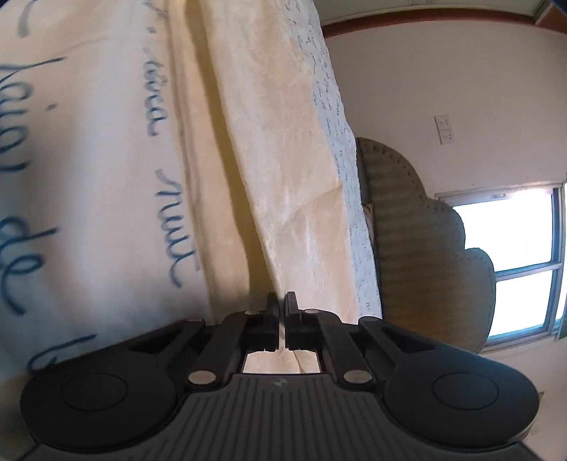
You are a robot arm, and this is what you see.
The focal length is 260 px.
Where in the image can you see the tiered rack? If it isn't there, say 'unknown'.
unknown
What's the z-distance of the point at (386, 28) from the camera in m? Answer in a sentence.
Along the camera's viewing axis, the point at (386, 28) is 1.2 m out.
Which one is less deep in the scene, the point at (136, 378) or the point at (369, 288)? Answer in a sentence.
Of the point at (136, 378) and the point at (369, 288), nearest the camera position is the point at (136, 378).
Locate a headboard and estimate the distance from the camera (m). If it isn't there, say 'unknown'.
(408, 231), 1.4 m
